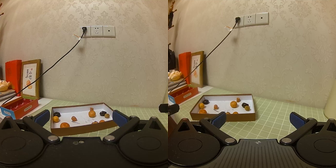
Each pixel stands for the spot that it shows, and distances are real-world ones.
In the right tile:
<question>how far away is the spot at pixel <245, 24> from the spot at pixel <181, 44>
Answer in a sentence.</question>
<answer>Measured point to point, the spot at pixel <181, 44> and the spot at pixel <245, 24> are 1112 millimeters apart.</answer>
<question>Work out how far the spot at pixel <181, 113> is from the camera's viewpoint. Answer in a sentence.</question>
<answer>From the lens, the spot at pixel <181, 113> is about 449 millimeters away.</answer>
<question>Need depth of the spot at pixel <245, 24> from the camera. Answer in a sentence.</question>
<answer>The spot at pixel <245, 24> has a depth from the camera of 578 millimeters.</answer>
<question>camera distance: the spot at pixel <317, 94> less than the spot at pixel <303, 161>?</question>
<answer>no</answer>
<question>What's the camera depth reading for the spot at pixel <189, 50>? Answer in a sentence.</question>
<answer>Looking through the camera, the spot at pixel <189, 50> is about 954 millimeters away.</answer>
